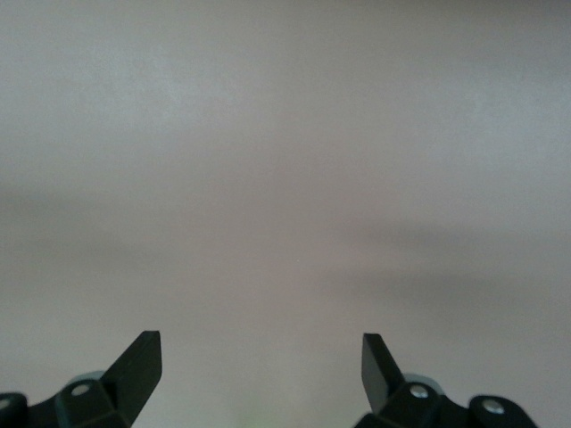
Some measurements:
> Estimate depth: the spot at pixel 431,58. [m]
0.507 m
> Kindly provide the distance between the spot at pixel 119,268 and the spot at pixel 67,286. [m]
0.105 m
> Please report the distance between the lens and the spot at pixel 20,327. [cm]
62.1 cm
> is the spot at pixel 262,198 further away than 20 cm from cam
yep
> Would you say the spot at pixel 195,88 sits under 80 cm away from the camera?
yep
